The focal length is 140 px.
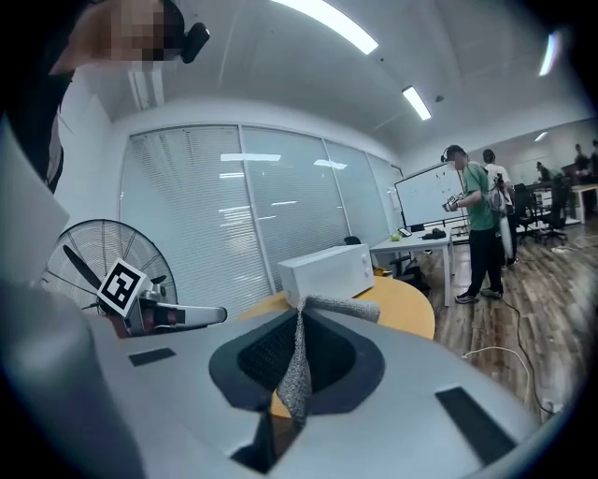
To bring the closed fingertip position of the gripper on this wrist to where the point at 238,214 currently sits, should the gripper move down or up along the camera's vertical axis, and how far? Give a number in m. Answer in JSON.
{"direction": "up", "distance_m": 0.254}

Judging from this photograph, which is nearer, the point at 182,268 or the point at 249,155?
the point at 182,268

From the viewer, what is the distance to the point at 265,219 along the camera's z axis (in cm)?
117.8

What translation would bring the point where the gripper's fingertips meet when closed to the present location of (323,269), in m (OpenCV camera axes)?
(0.113, 0.080, 0.504)

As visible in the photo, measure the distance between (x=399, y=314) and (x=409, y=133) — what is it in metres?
4.482

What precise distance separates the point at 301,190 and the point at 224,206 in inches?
29.71

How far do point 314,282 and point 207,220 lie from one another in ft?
2.918

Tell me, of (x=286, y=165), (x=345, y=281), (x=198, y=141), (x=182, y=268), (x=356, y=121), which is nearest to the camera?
(x=345, y=281)

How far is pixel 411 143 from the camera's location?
8.746 feet

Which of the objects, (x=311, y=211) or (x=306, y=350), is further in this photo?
(x=311, y=211)

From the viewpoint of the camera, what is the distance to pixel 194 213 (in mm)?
897

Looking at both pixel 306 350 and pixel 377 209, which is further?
pixel 377 209

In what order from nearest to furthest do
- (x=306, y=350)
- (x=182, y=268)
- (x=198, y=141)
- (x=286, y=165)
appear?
(x=306, y=350) → (x=182, y=268) → (x=198, y=141) → (x=286, y=165)

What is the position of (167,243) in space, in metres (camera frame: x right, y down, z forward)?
(-0.923, 0.027, 0.777)

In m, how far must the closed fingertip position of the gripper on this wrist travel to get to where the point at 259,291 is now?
1.079

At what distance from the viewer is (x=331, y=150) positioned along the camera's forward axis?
1750 millimetres

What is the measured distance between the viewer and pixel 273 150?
1.292m

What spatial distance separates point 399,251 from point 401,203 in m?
1.431

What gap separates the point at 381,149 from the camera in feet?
8.755

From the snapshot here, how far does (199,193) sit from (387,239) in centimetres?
258.5

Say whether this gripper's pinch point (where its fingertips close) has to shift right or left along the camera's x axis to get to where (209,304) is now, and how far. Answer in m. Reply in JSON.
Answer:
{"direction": "left", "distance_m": 0.645}

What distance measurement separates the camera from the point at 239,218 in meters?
1.070

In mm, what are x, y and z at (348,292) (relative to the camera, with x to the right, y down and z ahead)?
(243, 259, 654)

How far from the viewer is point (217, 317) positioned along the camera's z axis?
6.75 inches

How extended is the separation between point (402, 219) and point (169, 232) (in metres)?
3.543

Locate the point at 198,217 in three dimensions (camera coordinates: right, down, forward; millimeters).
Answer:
(-747, -165, 910)

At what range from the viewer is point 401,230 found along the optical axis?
1.917 metres
